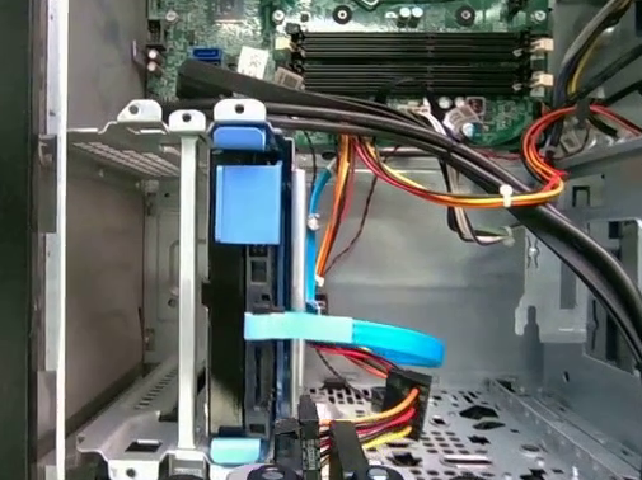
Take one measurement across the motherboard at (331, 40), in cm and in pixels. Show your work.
Physical size ≈ 23.6 cm
Opposite edges: (148, 40), (548, 40)
Size in pixels = 548 - 148 = 400 px
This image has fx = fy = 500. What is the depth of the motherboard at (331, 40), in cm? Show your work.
Distance = focal length × physical size / size in pixels = 500 × 23.6 / 400 = 29.5 cm
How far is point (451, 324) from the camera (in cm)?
32.2
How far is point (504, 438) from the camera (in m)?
0.238
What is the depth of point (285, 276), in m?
0.181
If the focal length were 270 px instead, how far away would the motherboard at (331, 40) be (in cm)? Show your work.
Distance = focal length × physical size / size in pixels = 270 × 23.6 / 400 = 15.9 cm
